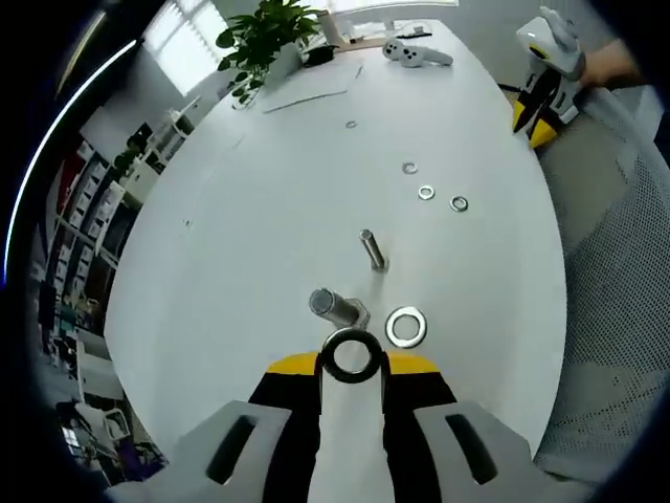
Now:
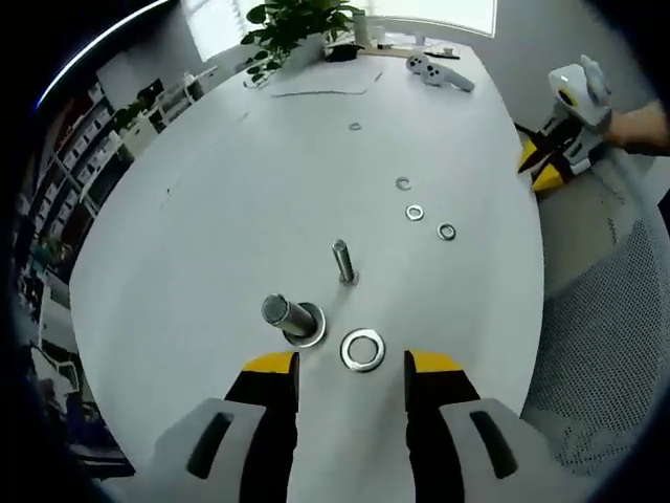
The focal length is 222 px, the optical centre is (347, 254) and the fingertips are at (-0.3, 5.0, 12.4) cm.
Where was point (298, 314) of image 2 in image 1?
[343, 303]
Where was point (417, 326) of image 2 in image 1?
[452, 297]
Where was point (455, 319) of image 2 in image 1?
[485, 283]
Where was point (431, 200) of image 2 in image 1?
[438, 178]
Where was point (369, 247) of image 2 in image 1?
[392, 232]
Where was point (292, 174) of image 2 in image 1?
[303, 180]
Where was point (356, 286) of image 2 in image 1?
[388, 270]
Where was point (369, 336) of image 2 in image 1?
[410, 313]
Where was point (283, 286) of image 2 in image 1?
[321, 281]
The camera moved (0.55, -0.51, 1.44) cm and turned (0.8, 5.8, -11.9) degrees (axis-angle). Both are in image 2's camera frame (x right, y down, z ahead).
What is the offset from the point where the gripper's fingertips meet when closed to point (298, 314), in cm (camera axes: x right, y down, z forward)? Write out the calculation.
Same point in image 1: (343, 303)
Lens distortion: too large to triangulate
Depth by eye ≈ 13.6 cm
Right of the camera ≈ -3.1 cm
Down from the camera ≈ 3.8 cm
Offset = (right, down, depth) - fingertips = (-3.1, 3.8, 13.6) - (-0.3, 5.0, 12.4) = (-2.8, -1.2, 1.2) cm
Between the fingers? maybe
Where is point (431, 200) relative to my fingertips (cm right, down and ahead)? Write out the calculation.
Same point in image 1: (438, 178)
Lens distortion: small
With the camera's turn undone = (438, 178) rotated by (-0.8, -5.8, 11.9) degrees = (425, 201)
Disparity in x = 425 - 431 = -6 px, too small to triangulate
Depth by eye ≈ 22.6 cm
Right of the camera ≈ 9.3 cm
Down from the camera ≈ -6.0 cm
Offset = (right, down, depth) - fingertips = (9.3, -6.0, 22.6) - (-0.3, 5.0, 12.4) = (9.6, -11.0, 10.2) cm
Between the fingers? no
